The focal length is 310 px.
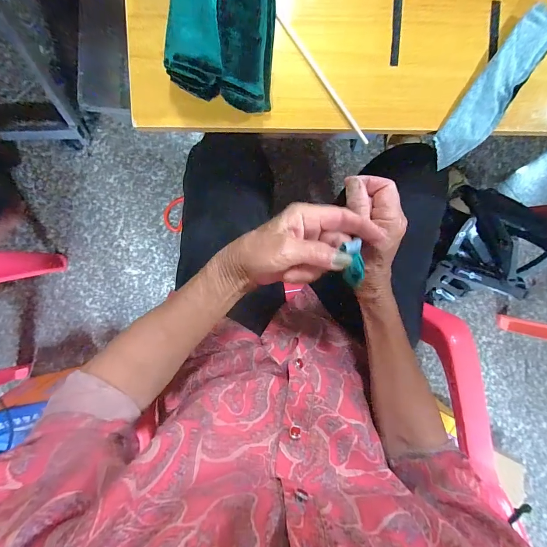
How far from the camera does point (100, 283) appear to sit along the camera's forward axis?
825 millimetres

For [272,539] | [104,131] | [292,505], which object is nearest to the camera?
[272,539]

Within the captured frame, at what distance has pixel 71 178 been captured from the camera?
0.795 m

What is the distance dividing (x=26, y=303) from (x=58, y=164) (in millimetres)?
373

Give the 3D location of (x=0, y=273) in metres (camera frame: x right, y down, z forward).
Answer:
(-0.582, 0.000, 0.652)

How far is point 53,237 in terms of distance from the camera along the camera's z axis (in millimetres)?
812

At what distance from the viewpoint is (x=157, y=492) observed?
21.6cm

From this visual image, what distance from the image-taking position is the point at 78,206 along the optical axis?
0.805 meters

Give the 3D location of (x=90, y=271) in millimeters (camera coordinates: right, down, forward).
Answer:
(-486, -6, 816)

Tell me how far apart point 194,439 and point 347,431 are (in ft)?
0.463

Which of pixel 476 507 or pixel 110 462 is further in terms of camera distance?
pixel 476 507

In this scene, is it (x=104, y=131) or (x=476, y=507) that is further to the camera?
(x=104, y=131)

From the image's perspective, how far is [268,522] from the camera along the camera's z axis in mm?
201

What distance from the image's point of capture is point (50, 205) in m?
0.801

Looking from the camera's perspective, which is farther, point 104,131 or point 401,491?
point 104,131

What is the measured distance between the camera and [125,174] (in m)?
0.811

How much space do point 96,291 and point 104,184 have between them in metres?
0.284

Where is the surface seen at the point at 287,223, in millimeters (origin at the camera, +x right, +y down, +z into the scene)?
(14, -48, 296)

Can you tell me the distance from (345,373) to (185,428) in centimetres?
22.2

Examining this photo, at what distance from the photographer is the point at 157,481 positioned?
219mm

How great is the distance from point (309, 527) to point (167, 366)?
0.197 metres

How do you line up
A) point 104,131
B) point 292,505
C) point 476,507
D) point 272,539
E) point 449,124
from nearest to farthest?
point 272,539, point 292,505, point 476,507, point 449,124, point 104,131

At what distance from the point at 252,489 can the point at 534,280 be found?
1038 millimetres
